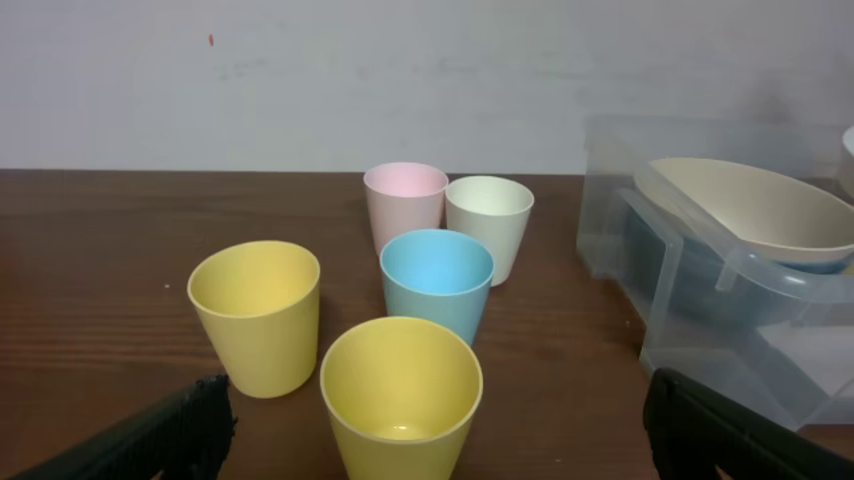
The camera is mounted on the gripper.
If a pointer landed on the blue cup near [437, 264] when it was meant for the yellow cup near [254, 291], which direction would correct it, left or right?
Answer:
left
If the gripper swept sideways toward the yellow cup near [254, 291], which of its sides, left or right, would the gripper reach first, as seen from the camera?
Answer:
right
